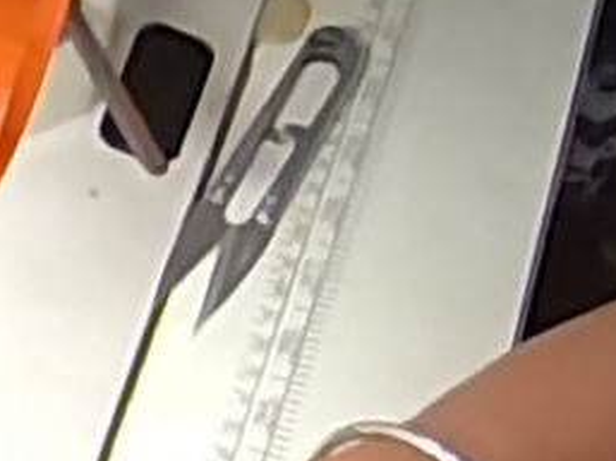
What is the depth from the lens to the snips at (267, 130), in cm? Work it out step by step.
Opposite edges: (359, 35), (196, 322)
Physical span parallel to the image plane ~ 11.0 cm
Span in the image = sqrt((359 - 196)**2 + (322 - 35)**2) = 330 px
Focal length ~ 1660 px
Distance from the camera = focal length * physical span / span in the image = 1660 * 11.0 / 330 = 55.3 cm
